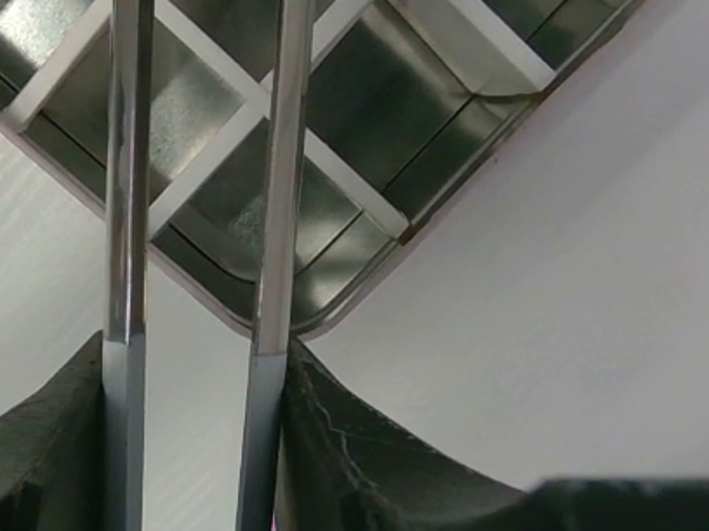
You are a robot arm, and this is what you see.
the surface at (53,474) compared to the surface at (110,524), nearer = the surface at (53,474)
distance the surface at (99,98) to the surface at (355,65) = 75 millimetres
the surface at (355,65) behind the surface at (614,26) (depth) = 37 millimetres
